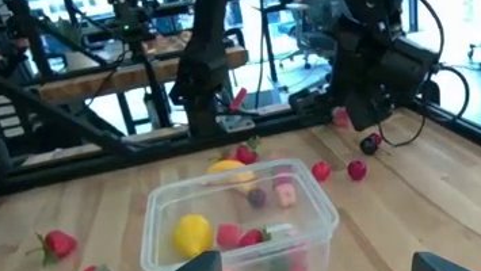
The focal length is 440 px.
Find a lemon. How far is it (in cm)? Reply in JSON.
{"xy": [194, 232], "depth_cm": 45.2}
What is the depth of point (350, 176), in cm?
58.9
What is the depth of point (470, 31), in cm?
409.5
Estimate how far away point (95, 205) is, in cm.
63.4
